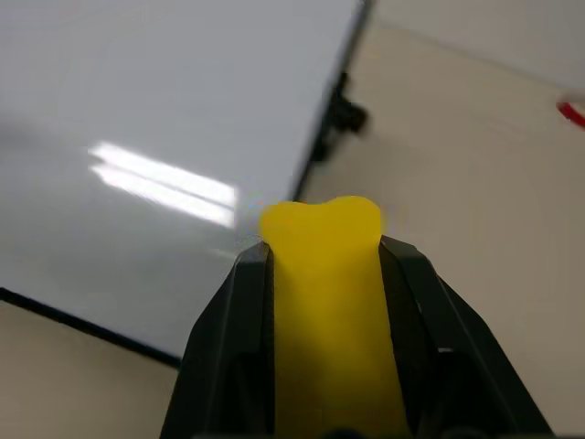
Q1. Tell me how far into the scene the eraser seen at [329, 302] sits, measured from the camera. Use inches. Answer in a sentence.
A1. The eraser seen at [329, 302] sits 3.5 in from the camera.

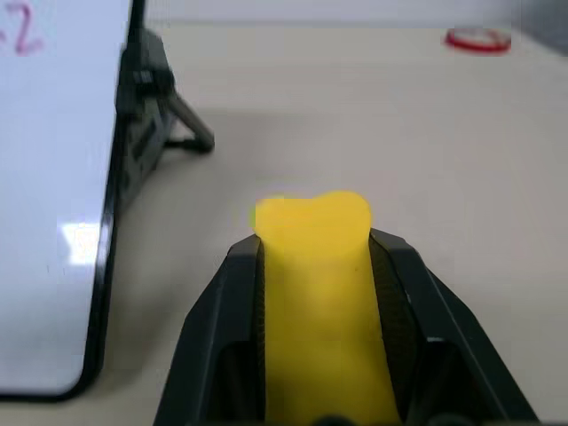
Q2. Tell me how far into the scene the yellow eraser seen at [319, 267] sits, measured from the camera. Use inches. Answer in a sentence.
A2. The yellow eraser seen at [319, 267] sits 3.6 in from the camera.

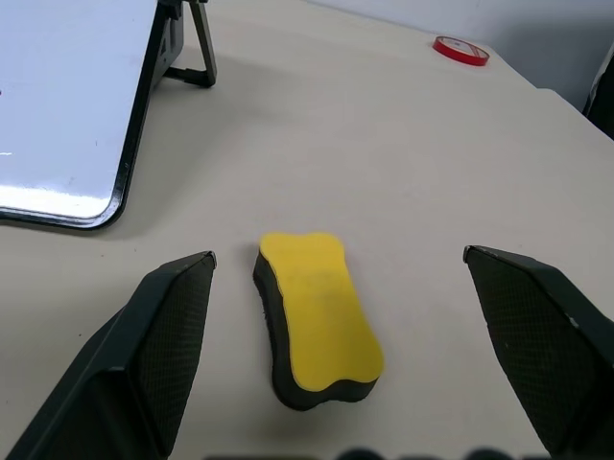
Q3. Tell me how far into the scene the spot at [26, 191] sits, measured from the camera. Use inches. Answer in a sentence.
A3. The spot at [26, 191] sits 5.8 in from the camera.

